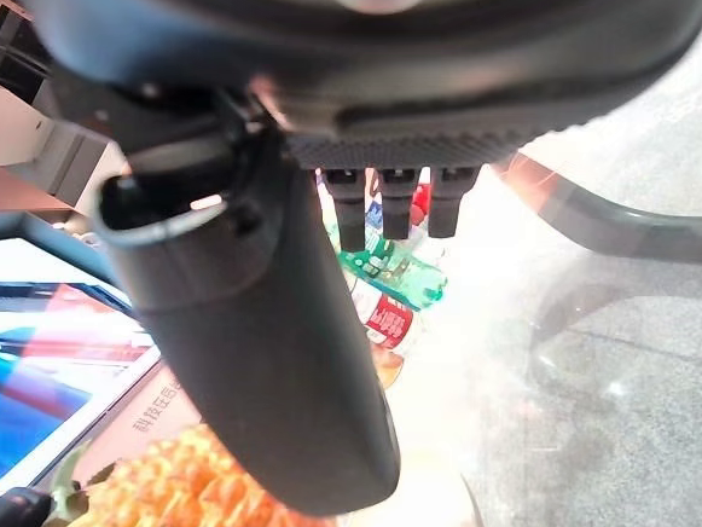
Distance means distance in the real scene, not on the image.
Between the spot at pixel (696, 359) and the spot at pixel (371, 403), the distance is 22.6 centimetres.
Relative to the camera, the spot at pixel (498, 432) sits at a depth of 28.9 centimetres.
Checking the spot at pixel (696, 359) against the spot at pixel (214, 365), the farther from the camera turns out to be the spot at pixel (696, 359).
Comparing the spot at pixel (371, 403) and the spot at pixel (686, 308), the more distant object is the spot at pixel (686, 308).
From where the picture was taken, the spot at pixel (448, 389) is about 37.7 centimetres away.
